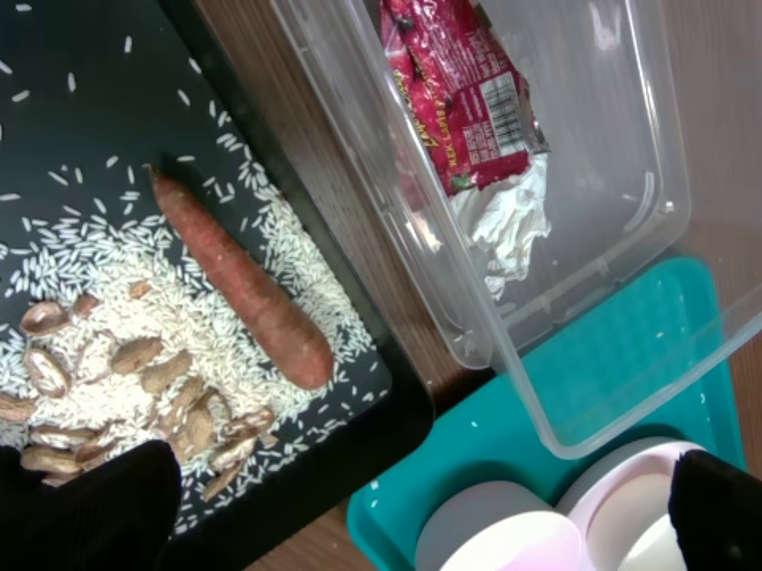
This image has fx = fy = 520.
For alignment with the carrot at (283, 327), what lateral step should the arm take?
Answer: 0.068 m to the left
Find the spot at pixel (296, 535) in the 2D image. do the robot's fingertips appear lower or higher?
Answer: higher
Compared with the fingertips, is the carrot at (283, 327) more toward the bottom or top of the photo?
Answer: top
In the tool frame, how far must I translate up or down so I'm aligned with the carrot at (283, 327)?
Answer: 0.052 m down
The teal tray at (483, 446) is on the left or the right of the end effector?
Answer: right
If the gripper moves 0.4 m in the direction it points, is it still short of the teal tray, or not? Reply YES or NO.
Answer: NO
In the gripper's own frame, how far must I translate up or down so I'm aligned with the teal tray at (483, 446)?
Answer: 0.183 m down
